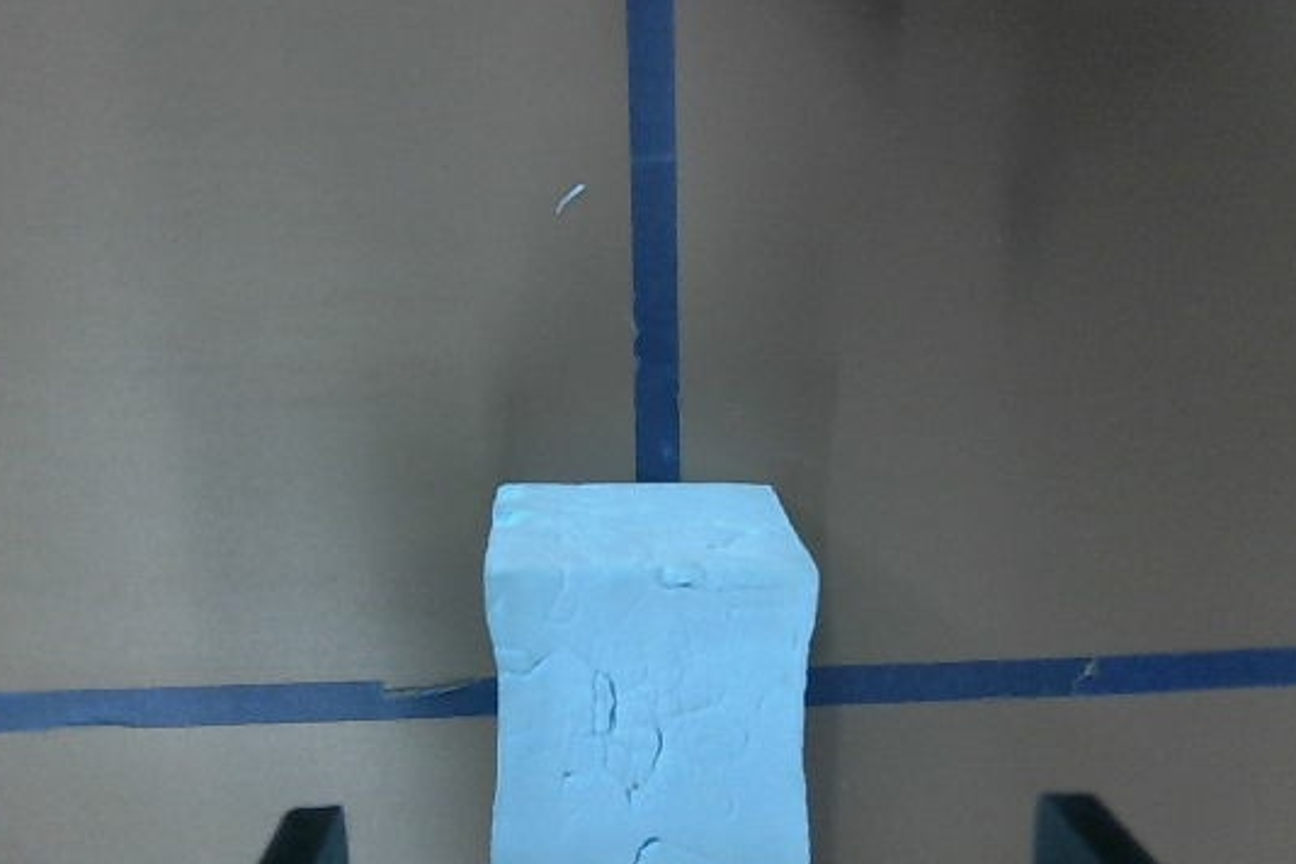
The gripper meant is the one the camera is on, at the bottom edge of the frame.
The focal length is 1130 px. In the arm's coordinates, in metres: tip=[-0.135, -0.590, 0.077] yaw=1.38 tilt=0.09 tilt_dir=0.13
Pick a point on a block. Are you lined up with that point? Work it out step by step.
Block: at (651, 605)
Spot straight below the gripper: (664, 719)
Error right in the image ≈ -0.002 m
Error up in the image ≈ 0.021 m
Image right, in the arm's axes = (cos(yaw), sin(yaw)) = (cos(1.38), sin(1.38)) = (0.190, 0.982)
Image up, in the arm's axes = (-sin(yaw), cos(yaw)) = (-0.982, 0.190)
Move = error right × image right + error up × image up = -0.002 × (0.190, 0.982) + 0.021 × (-0.982, 0.190) = (-0.021, 0.002) m
Goal = tip + move = (-0.135, -0.590) + (-0.021, 0.002) = (-0.156, -0.588) m
Distance to move = √((-0.021)² + 0.002²) = 0.021 m
Lined up (within 0.02 m)? 0.021 ≥ 0.02, so no
